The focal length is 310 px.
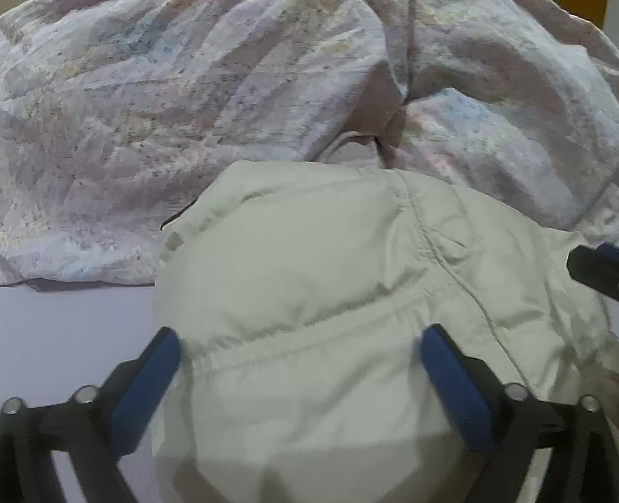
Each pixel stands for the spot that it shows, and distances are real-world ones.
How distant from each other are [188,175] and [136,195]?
0.167 ft

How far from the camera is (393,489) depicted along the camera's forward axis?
0.265ft

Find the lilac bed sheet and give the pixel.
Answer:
[29,331]

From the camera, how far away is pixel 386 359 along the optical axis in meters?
0.11

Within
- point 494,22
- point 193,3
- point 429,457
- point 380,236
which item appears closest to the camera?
point 429,457

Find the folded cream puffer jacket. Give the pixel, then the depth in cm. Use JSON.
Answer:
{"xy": [328, 321], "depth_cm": 12.3}

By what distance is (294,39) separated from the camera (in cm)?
20.2

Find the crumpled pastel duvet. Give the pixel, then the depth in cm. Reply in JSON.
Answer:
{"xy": [154, 96], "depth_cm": 19.2}

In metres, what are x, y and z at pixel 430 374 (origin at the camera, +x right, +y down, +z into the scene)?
(0.045, 0.046, 0.102)

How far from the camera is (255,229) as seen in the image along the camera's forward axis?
0.15m

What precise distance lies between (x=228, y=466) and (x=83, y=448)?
0.06 metres

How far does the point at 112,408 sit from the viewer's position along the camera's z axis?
61 mm

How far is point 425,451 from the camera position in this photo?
88 millimetres

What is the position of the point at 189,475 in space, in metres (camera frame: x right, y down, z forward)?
(-0.046, 0.087, 0.089)

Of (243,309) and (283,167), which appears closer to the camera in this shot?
(243,309)

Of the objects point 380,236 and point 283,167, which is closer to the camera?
point 380,236

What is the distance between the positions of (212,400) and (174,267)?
7.3cm

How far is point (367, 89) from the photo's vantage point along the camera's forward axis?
0.23 metres

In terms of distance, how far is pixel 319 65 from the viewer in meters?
0.21

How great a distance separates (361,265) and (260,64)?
6.96 inches
